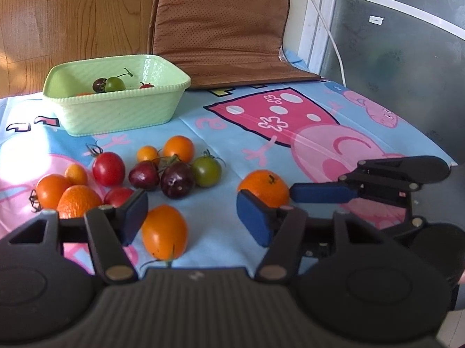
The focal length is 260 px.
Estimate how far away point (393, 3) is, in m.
0.439
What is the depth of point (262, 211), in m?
0.106
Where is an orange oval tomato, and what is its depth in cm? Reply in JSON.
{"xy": [164, 232], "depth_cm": 14.7}
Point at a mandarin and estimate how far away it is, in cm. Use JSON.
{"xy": [264, 187], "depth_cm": 18.1}
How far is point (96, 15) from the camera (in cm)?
41.3
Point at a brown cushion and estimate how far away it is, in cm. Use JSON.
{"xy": [221, 22], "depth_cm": 52.8}
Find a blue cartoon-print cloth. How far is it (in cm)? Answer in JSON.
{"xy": [277, 119], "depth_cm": 34.8}
